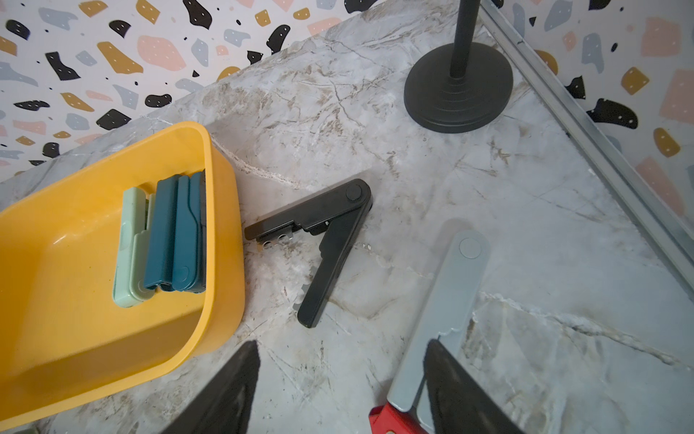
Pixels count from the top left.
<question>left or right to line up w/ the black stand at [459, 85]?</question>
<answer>right</answer>
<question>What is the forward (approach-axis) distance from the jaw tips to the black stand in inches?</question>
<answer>9.2 in</answer>
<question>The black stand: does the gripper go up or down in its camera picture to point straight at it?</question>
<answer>up</answer>
